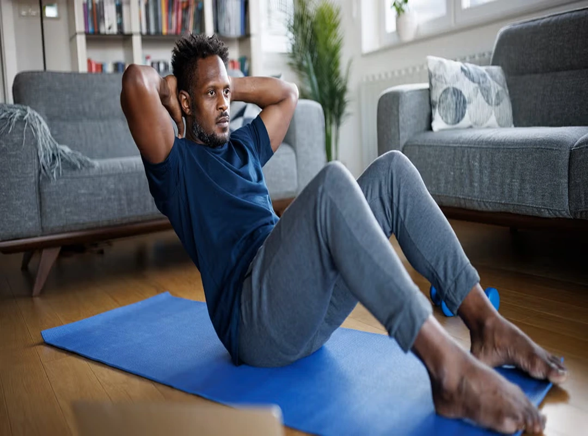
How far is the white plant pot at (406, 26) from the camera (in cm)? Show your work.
Edge pixels: (407, 10), (407, 42)
Real size ~ 20.3 cm
Apparent size = 42 - 10 = 32 px
Focal length ~ 560 px
Depth = focal length * real size / apparent size = 560 * 20.3 / 32 = 355.2 cm
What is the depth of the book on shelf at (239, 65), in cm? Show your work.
Edge pixels: (228, 65), (250, 65)
Real size ~ 16.8 cm
Apparent size = 250 - 228 = 22 px
Depth = focal length * real size / apparent size = 560 * 16.8 / 22 = 427.6 cm
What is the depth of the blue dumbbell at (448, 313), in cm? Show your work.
Edge pixels: (431, 301), (500, 302)
Real size ~ 19.8 cm
Apparent size = sqrt((500 - 431)**2 + (302 - 301)**2) = 69 px
Depth = focal length * real size / apparent size = 560 * 19.8 / 69 = 160.7 cm
